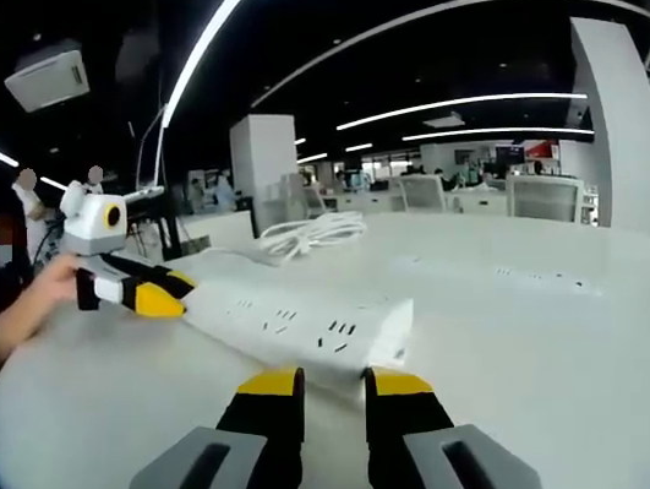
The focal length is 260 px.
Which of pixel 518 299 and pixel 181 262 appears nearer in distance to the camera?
pixel 518 299

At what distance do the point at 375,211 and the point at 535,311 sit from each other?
2.616m

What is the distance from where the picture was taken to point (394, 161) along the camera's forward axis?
480.3cm

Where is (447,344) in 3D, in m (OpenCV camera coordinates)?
(0.084, 0.068, 0.155)

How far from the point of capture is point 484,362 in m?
0.128

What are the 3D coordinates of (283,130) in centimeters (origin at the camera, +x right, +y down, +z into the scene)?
(-81.0, -219.8, 463.6)

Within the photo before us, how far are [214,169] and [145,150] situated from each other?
4.610 metres

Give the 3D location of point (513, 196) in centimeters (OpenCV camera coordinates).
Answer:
(99.2, -26.9, 109.7)

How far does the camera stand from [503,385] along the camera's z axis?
0.340ft

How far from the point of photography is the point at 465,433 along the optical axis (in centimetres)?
5.0

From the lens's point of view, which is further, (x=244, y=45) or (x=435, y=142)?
(x=435, y=142)

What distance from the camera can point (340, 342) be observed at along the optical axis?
137 millimetres

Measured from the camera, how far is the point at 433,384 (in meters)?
0.122

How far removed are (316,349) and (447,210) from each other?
2335 millimetres

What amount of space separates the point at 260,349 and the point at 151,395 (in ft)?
0.291

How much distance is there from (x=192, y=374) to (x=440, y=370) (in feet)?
0.543

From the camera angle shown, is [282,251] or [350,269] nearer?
[350,269]

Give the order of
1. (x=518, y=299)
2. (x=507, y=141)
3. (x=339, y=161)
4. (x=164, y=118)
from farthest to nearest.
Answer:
1. (x=339, y=161)
2. (x=507, y=141)
3. (x=164, y=118)
4. (x=518, y=299)

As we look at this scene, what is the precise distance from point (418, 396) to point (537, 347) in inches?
4.89

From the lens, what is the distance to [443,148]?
4429 millimetres

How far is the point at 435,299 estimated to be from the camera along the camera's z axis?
22.5cm

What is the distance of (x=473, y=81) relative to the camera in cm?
289.1

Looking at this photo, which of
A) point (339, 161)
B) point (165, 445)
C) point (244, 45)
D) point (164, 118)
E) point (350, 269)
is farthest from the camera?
point (339, 161)
